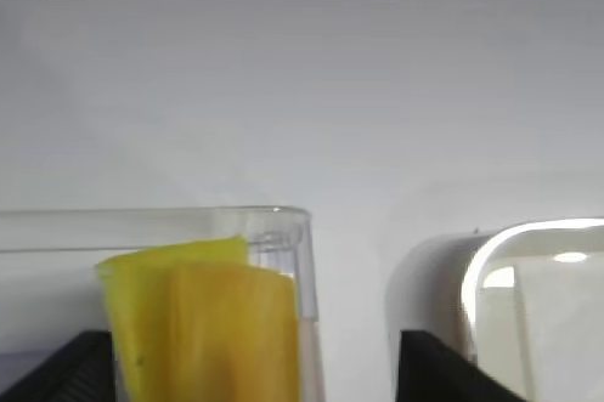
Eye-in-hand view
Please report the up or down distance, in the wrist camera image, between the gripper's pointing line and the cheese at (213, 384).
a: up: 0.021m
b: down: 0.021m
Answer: b
